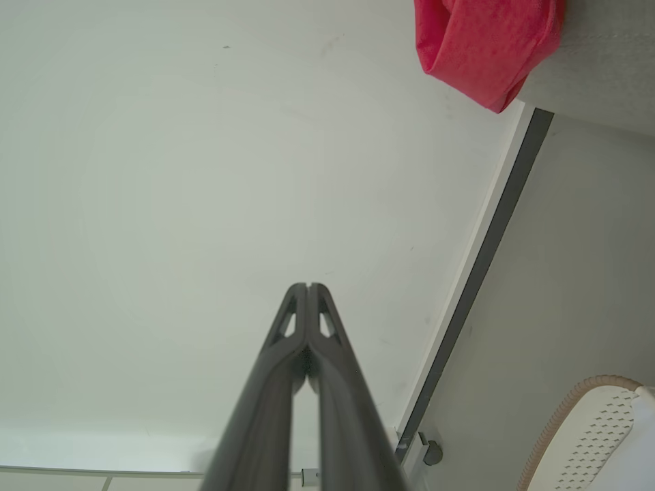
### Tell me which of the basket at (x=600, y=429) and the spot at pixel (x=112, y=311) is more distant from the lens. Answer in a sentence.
Between the basket at (x=600, y=429) and the spot at pixel (x=112, y=311), the one lying at greater depth is the spot at pixel (x=112, y=311).

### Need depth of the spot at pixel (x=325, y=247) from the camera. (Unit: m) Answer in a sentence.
The estimated depth of the spot at pixel (x=325, y=247) from the camera is 0.718 m.

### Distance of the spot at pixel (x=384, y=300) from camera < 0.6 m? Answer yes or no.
no

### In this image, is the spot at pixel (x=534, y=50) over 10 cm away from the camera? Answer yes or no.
yes

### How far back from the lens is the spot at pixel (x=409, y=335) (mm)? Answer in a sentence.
Measured from the camera, the spot at pixel (x=409, y=335) is 863 mm away.

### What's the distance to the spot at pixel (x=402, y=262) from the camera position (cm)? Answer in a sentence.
The spot at pixel (x=402, y=262) is at a depth of 75.6 cm.

